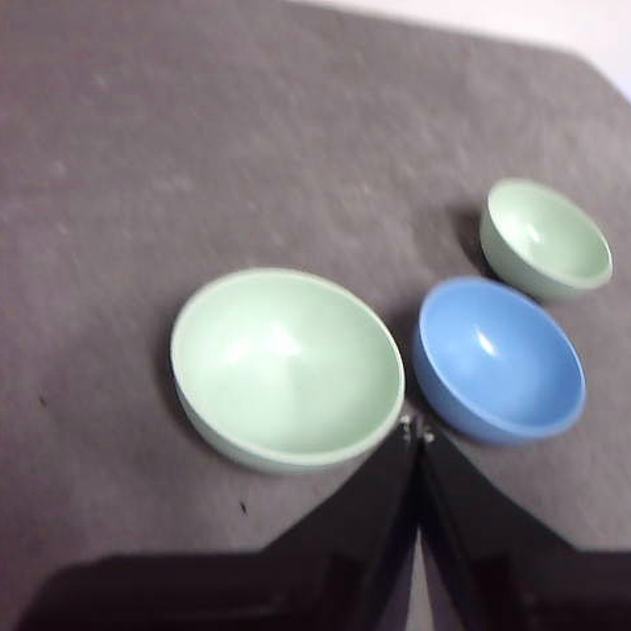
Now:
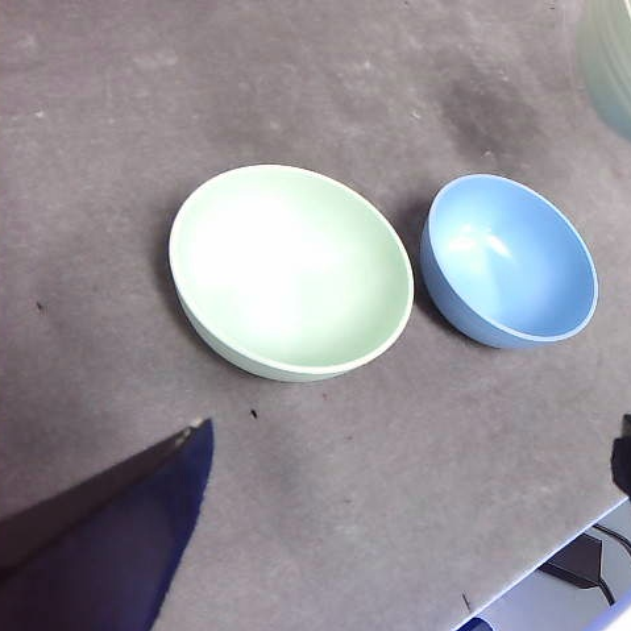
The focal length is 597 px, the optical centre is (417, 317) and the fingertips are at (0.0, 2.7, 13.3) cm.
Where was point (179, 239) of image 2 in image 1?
[182, 337]
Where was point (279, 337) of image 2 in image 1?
[273, 428]
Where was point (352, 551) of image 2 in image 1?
out of view
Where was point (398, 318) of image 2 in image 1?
[389, 408]
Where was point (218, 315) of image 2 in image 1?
[215, 407]
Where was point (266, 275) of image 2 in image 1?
[263, 372]
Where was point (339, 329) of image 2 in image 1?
[332, 420]
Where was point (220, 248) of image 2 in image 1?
[220, 346]
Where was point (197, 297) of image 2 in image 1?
[196, 391]
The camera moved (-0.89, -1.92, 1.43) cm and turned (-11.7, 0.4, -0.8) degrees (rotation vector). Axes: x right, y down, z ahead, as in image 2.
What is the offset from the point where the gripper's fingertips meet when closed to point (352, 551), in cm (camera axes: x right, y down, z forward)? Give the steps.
Same point in image 1: out of view, so can't triangulate
Estimated depth ≈ 32.7 cm
Right of the camera = (x − centre x) × depth ÷ focal length = (352 − 417) × 32.7 ÷ 597 = -3.6 cm
Down from the camera = (y − centre y) × depth ÷ focal length = (551 − 317) × 32.7 ÷ 597 = 12.8 cm
From the fingertips = (right, down, depth) − fingertips = (-3.6, 12.8, 32.7) − (0.0, 2.7, 13.3) = (-3.6, 10.1, 19.4) cm
Would the fingertips close on that exact spot? no
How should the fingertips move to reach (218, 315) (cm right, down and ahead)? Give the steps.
Same point in image 1: (215, 407)
Lens distortion: small
Corrected for the turn = (215, 407) rotated by (11.7, -0.4, 0.8) degrees = (212, 282)
Disparity in y = 282 − 315 = -33 px
Pixels from centre = 282 − 317 = -35 px
Depth = (focal length × move down − pixels from centre × move ahead) ÷ disparity = (597 × (-1.92) − (-35) × 1.43) ÷ (-33) = (-1146.24 − (-50.05)) ÷ (-33) = -1096.19 ÷ (-33) = 33.2 cm
Right of the camera = (x − centre x) × depth ÷ focal length = (218 − 417) × 33.2 ÷ 597 = -11.1 cm
Down from the camera = (y − centre y) × depth ÷ focal length = (315 − 317) × 33.2 ÷ 597 = -0.1 cm
From the fingertips = (right, down, depth) − fingertips = (-11.1, -0.1, 33.2) − (0.0, 2.7, 13.3) = (-11.1, -2.8, 19.9) cm
Would the fingertips close on that exact spot? no
